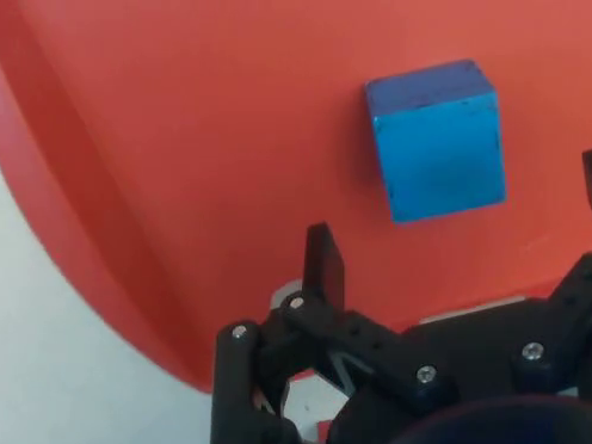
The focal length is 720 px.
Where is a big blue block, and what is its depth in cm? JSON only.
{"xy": [436, 119], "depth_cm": 28.9}
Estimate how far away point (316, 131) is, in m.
0.341
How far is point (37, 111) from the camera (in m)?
0.311
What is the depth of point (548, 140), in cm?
35.0
